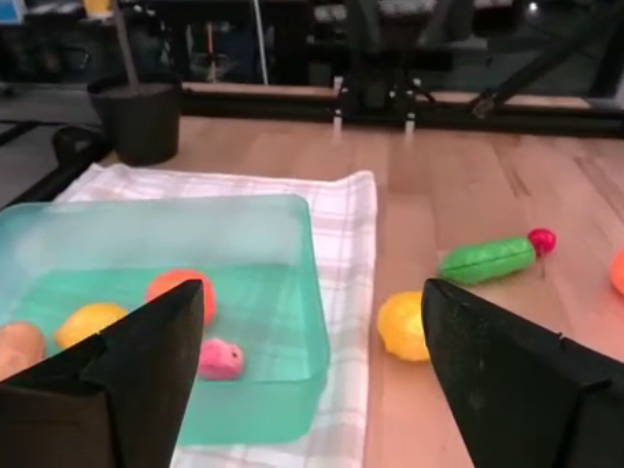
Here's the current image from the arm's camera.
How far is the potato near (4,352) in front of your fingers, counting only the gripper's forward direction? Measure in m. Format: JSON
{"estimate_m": 0.13}
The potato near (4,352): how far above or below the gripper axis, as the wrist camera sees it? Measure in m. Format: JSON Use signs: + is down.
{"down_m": 0.11}
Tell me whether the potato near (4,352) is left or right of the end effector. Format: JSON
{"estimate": "left"}
